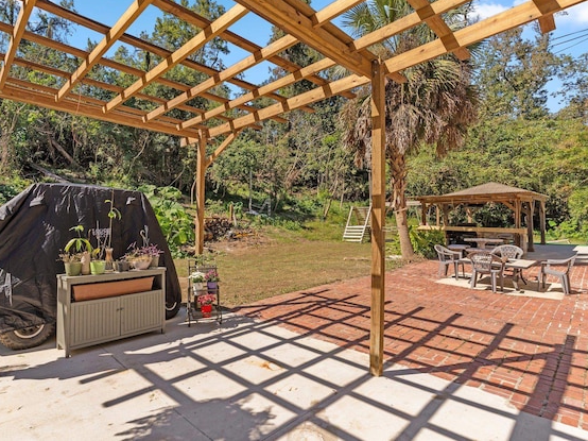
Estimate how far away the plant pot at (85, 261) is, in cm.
338.3
